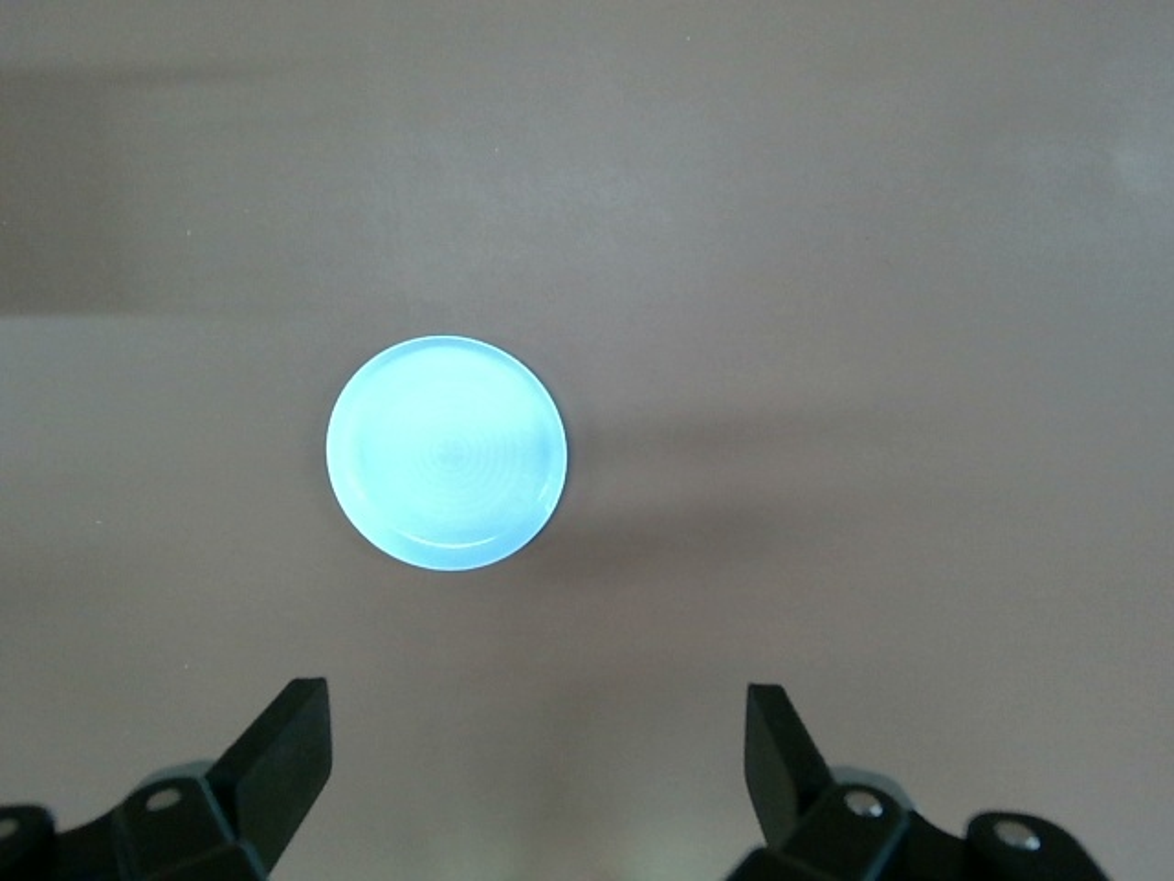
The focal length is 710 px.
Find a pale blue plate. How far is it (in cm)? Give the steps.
Position in the image: (446, 439)
Edges: (327, 453), (565, 453)
Size in the image = 565 - 327 = 238 px
Actual size ≈ 18.6 cm
Distance from the camera = focal length × actual size / size in the image = 710 × 18.6 / 238 = 55.5 cm
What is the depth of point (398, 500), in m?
0.57
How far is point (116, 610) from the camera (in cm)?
58.2
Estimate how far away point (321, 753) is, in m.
0.15
